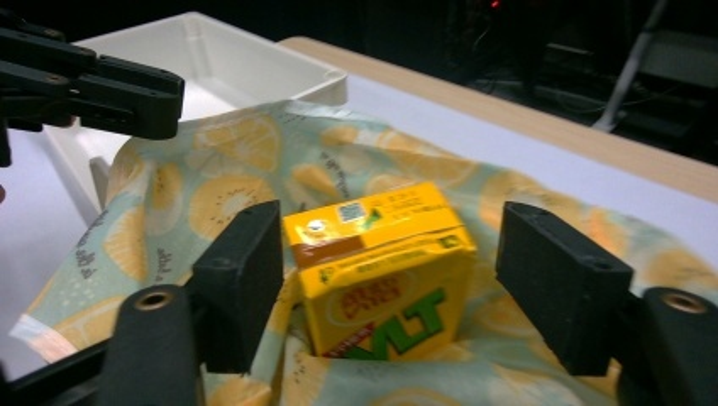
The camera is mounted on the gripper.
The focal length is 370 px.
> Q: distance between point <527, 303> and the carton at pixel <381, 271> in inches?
2.0
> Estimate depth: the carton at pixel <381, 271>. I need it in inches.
5.0
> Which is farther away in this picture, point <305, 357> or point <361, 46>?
point <361, 46>
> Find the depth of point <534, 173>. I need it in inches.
12.7
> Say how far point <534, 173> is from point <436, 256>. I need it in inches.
9.3
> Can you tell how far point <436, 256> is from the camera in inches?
5.1
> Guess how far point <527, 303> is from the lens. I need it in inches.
3.5
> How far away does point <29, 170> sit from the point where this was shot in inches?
14.2
